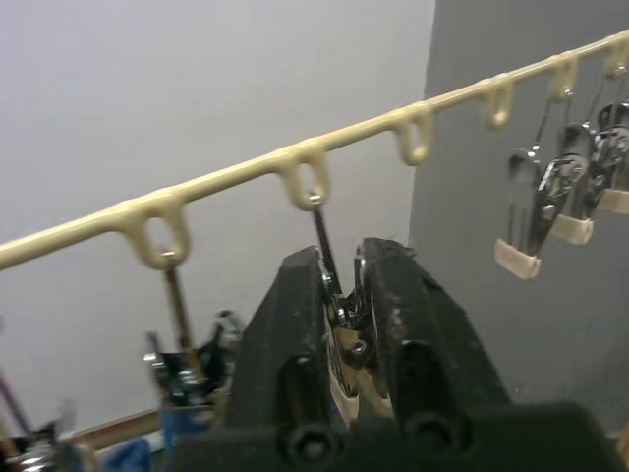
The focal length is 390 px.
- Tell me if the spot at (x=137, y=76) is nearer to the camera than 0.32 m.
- No.
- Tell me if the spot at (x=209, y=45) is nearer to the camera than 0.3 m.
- No.
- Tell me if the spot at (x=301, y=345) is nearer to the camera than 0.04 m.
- No.
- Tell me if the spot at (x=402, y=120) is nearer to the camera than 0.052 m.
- No.
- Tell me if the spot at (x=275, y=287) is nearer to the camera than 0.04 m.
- No.
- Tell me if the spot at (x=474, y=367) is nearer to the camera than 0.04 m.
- No.
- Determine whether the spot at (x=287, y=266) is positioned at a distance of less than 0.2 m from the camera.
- Yes.
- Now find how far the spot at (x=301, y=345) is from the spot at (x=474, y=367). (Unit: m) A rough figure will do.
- 0.03 m.
